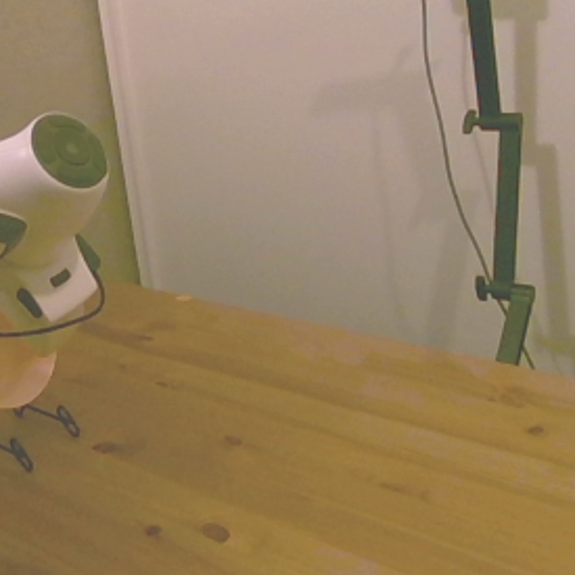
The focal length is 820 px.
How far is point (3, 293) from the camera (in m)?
0.797
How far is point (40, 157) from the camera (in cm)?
62.3
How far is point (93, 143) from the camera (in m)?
0.659
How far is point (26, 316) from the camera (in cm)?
78.6
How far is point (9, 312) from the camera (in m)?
0.805
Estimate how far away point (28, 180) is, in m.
0.624
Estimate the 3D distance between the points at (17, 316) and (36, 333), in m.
0.027
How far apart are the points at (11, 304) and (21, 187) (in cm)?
20.8
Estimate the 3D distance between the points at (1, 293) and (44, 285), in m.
0.084
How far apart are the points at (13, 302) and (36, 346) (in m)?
0.049
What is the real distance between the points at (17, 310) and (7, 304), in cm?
1.5
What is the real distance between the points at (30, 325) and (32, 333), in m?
0.010
